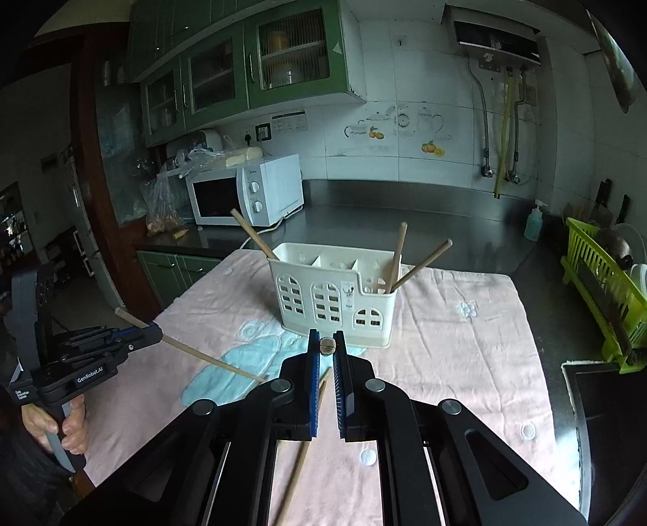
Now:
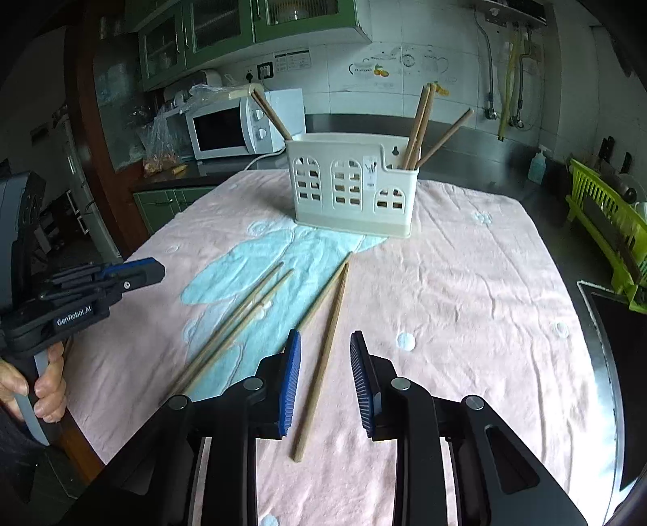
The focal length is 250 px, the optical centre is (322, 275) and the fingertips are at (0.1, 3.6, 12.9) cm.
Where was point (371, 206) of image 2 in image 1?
[350, 323]
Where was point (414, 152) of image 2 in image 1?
[395, 269]
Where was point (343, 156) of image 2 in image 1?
[321, 280]
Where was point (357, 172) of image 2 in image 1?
[335, 295]
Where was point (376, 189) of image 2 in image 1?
[354, 310]
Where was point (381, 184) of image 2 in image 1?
[358, 306]
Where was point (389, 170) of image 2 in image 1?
[366, 294]
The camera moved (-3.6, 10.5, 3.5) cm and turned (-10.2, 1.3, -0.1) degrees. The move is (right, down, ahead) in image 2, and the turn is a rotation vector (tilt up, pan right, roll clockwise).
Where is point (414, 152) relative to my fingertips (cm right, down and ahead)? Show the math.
Match in image 1: (395, 269)
Lens distortion: too large to triangulate
Estimated depth ≈ 26.8 cm
Right of the camera ≈ 11.5 cm
Down from the camera ≈ -15.2 cm
From the fingertips = (right, down, depth) − fingertips = (11.5, -15.2, 26.8) − (0.1, 3.6, 12.9) = (11.4, -18.8, 13.9) cm
If I closed now, would that point be between the fingertips? no
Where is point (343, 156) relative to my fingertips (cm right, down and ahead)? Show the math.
Match in image 1: (321, 280)
Lens distortion: too large to triangulate
Estimated depth ≈ 30.7 cm
Right of the camera ≈ 2.8 cm
Down from the camera ≈ -16.0 cm
From the fingertips = (right, down, depth) − fingertips = (2.8, -16.0, 30.7) − (0.1, 3.6, 12.9) = (2.7, -19.6, 17.8) cm
If I closed now, would that point be between the fingertips? no
